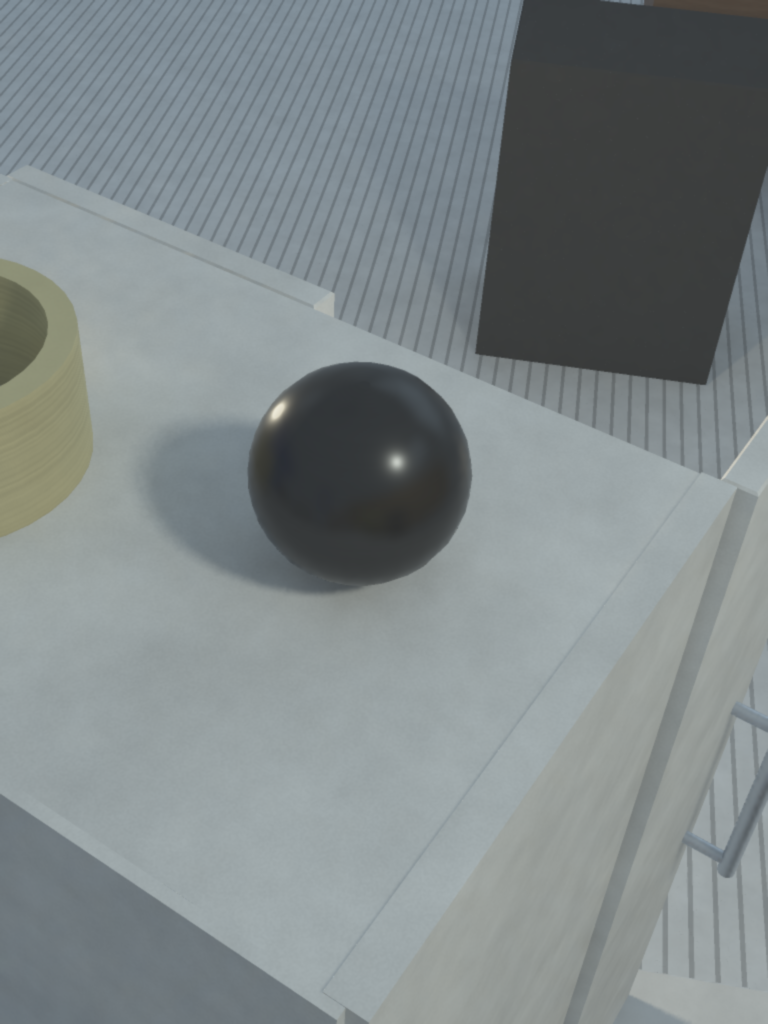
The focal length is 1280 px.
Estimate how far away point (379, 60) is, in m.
3.705
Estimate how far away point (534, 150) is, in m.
2.348
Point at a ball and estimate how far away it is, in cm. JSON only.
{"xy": [359, 473], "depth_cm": 34.7}
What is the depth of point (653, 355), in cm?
260.9
